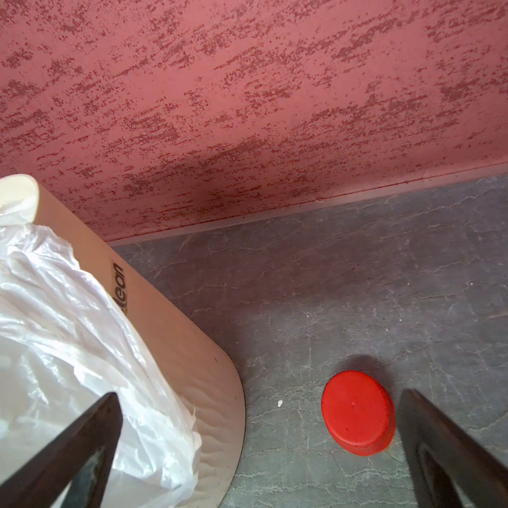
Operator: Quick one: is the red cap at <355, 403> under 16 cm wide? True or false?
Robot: True.
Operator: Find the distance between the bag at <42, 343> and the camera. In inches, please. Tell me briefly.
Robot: The bag at <42, 343> is at a depth of 4.5 in.
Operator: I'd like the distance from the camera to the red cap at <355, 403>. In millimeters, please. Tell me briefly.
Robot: Measured from the camera, the red cap at <355, 403> is 280 mm away.
